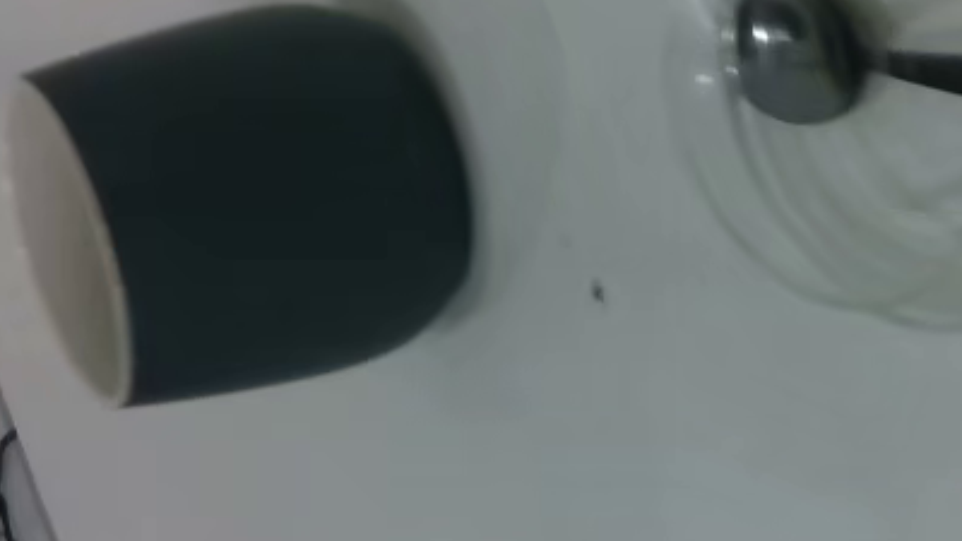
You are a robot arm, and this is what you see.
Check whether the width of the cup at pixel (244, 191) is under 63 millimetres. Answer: nope
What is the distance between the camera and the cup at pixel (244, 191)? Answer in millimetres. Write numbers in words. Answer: three hundred twenty-seven millimetres
